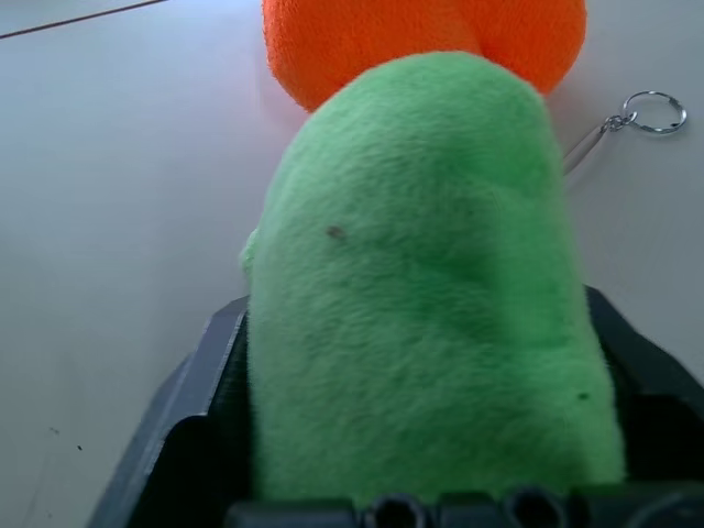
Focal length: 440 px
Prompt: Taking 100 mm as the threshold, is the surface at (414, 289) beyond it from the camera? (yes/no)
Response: no

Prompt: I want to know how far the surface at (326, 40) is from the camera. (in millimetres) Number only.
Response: 110

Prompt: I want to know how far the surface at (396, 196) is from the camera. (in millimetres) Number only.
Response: 61

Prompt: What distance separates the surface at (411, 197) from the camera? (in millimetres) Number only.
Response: 60

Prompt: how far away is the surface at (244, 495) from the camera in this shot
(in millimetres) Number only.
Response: 66

